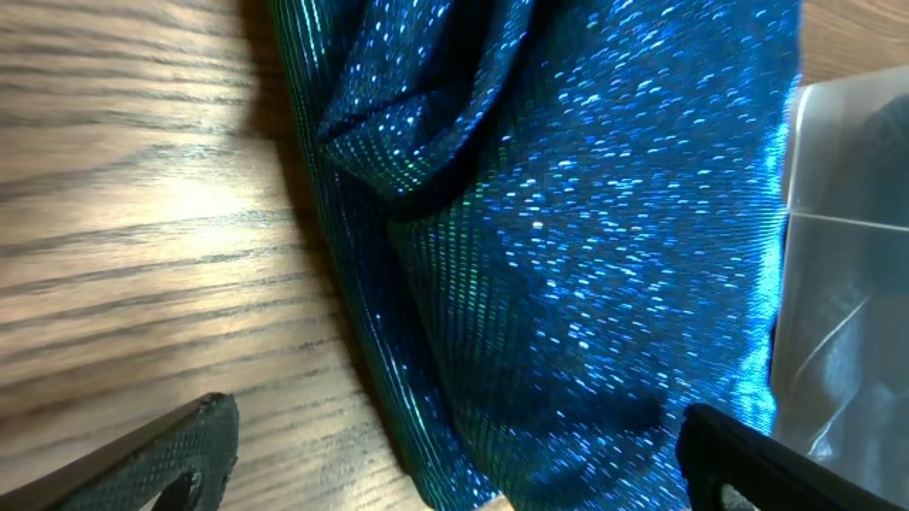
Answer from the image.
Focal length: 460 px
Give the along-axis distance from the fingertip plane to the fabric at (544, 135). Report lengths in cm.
1.9 centimeters ahead.
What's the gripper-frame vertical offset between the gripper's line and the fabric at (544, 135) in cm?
Moving 5.4 centimeters up aligns it.
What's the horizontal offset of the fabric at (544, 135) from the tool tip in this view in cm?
Something like 1.8 centimeters to the right.
